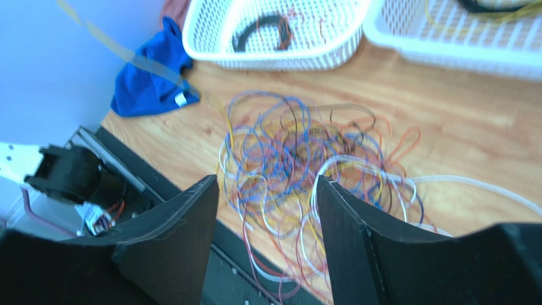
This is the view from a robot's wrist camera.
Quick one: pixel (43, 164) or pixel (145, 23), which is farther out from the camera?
pixel (145, 23)
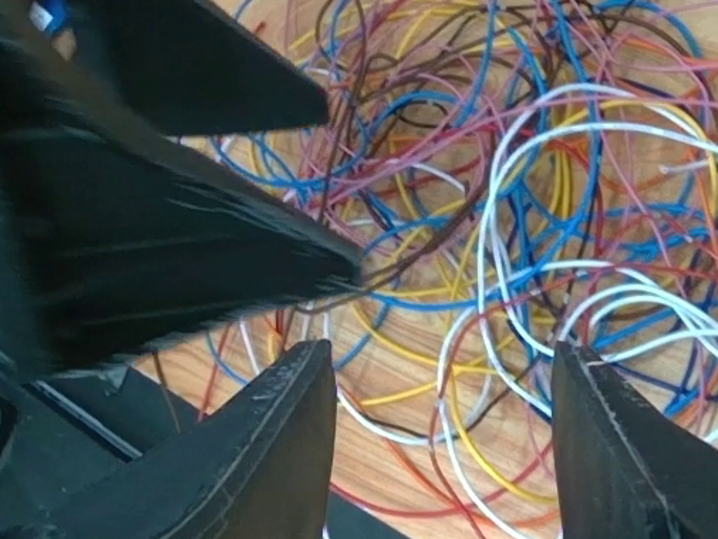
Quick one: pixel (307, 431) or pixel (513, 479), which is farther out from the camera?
pixel (513, 479)
